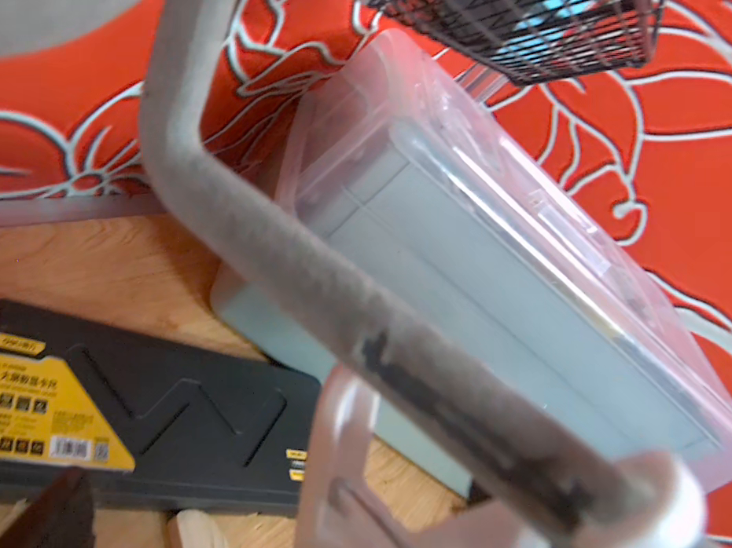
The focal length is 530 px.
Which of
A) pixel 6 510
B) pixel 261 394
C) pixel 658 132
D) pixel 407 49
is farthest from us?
pixel 658 132

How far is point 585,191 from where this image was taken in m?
0.669

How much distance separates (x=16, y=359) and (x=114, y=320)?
0.084 m

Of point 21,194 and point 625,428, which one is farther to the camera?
point 625,428

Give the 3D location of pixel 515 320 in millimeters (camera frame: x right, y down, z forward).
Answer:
(99, 26, 396)

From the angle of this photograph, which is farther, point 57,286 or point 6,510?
point 57,286

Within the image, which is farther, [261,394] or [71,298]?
[261,394]

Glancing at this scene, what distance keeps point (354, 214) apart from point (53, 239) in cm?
20.2

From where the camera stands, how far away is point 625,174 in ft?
2.126

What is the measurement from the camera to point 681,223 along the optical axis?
63.4cm

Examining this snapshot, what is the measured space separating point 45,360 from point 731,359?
65.5 cm

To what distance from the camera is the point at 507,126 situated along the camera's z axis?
694mm

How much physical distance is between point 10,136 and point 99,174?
0.286 feet

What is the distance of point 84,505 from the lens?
0.293 ft

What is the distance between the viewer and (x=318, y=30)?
0.403m

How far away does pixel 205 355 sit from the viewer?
1.151ft

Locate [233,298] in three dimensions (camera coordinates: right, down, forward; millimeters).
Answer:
(-100, 16, 388)

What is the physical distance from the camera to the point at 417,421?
0.070m

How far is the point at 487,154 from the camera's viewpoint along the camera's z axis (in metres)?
0.395

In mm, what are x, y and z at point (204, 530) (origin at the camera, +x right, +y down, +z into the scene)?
(-93, 133, 308)

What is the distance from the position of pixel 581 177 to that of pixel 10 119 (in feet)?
1.984

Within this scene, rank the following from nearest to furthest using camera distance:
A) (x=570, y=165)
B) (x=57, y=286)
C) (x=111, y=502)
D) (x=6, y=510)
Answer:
(x=6, y=510)
(x=111, y=502)
(x=57, y=286)
(x=570, y=165)

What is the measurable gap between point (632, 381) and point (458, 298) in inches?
5.82
